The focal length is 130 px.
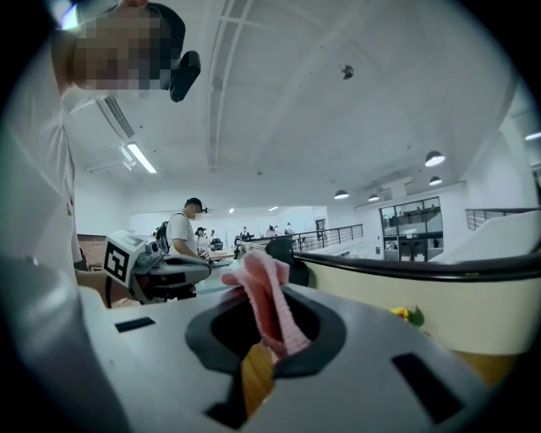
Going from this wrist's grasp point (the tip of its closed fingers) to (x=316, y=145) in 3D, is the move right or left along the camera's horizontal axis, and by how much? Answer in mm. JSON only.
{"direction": "right", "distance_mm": 1286}

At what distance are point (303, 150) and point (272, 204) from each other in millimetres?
1995

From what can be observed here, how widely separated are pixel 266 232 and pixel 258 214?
809mm

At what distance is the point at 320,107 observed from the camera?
206.0 cm

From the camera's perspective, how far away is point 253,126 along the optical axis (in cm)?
250.9

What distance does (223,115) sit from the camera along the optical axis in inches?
80.40

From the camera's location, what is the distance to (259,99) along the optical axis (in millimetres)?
1859

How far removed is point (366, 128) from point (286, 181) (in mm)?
2910

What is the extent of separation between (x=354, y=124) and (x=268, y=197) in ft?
10.71

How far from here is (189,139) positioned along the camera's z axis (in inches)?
94.44

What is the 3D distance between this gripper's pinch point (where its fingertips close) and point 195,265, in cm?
15.3

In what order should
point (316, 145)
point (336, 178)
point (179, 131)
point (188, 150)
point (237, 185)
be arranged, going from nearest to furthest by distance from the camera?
point (179, 131) < point (188, 150) < point (316, 145) < point (237, 185) < point (336, 178)

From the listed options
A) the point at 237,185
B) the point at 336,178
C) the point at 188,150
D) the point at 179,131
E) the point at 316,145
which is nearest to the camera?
the point at 179,131

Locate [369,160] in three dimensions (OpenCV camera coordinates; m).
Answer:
(3.426, -2.031, 3.577)

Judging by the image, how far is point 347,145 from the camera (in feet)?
10.24

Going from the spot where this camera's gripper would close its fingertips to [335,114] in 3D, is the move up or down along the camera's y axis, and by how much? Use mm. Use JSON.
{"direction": "up", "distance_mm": 2348}

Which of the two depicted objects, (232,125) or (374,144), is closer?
(232,125)

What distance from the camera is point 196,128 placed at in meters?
2.14

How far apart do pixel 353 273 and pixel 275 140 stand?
11.120 feet

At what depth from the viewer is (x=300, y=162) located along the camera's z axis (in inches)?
159.56

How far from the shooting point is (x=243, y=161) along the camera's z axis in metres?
3.74

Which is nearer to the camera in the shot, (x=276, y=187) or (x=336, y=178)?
(x=276, y=187)

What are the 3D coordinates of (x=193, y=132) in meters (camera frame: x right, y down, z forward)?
(-1.709, -1.884, 2.222)

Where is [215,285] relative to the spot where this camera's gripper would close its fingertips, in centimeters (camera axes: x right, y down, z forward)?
(-55.1, 62.1, 103.6)

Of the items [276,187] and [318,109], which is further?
[276,187]

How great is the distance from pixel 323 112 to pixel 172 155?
380.6 centimetres

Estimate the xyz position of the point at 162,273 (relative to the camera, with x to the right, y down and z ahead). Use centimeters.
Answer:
(-16.9, 8.6, 15.4)
